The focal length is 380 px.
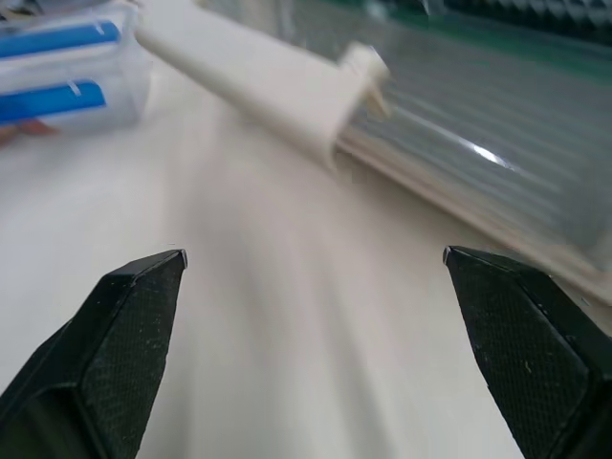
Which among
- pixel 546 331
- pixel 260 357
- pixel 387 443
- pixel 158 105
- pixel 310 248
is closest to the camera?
pixel 546 331

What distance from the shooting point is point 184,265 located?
0.329 ft

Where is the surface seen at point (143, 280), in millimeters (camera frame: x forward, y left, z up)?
(77, 32, -11)

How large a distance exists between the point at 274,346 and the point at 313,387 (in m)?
0.028

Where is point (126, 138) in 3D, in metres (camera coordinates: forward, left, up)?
(0.345, 0.158, 0.081)

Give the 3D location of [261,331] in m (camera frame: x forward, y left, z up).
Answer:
(0.195, 0.020, -0.054)

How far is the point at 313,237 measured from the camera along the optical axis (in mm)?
237

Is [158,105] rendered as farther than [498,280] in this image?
Yes

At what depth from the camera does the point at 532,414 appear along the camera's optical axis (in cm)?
6.6

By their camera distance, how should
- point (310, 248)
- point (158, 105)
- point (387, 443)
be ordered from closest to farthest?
point (387, 443) → point (310, 248) → point (158, 105)

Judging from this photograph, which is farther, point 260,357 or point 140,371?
point 260,357

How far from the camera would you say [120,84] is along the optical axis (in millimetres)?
324

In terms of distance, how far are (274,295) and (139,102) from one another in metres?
0.264

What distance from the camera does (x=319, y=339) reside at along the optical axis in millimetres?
189

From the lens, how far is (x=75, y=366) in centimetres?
5.7

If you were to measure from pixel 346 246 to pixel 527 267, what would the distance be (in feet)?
0.503

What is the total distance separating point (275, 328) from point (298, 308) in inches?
0.65

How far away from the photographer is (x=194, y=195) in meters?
0.279

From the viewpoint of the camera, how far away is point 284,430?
16.3 cm

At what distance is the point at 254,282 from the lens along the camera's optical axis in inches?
8.56

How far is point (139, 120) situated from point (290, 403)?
1.002ft

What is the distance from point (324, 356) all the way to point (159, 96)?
33.1cm

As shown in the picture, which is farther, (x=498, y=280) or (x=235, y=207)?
(x=235, y=207)
